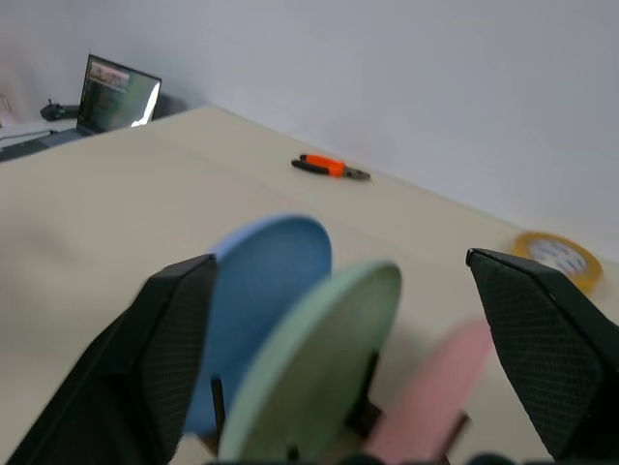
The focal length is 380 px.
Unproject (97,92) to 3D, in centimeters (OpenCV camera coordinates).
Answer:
(-59.4, -40.2, 108.3)

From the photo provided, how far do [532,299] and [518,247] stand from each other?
1.725 ft

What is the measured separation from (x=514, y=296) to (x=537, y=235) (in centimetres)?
55.4

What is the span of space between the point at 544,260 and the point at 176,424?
549 millimetres

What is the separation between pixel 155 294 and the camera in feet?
0.237

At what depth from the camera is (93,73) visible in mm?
1085

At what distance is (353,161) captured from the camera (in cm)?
77.7

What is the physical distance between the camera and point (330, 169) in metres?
0.713

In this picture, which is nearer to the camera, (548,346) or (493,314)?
(548,346)

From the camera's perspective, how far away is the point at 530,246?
0.524 meters

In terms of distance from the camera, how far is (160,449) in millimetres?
68

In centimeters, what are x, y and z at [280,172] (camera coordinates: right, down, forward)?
(-4.4, -11.1, 71.3)

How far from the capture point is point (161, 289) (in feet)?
0.241

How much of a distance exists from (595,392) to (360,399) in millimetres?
266

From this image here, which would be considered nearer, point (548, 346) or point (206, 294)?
point (548, 346)

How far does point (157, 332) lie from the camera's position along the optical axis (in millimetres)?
65

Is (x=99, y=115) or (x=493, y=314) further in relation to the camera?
(x=99, y=115)

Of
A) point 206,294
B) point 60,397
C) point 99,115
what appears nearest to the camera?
point 60,397

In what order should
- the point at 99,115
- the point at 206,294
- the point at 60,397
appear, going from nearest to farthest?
1. the point at 60,397
2. the point at 206,294
3. the point at 99,115

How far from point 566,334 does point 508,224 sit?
2.037ft

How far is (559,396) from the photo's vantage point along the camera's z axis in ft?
0.223

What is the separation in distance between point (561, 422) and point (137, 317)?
0.078 meters

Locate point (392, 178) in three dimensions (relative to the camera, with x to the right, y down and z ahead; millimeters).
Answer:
(165, -102, 721)
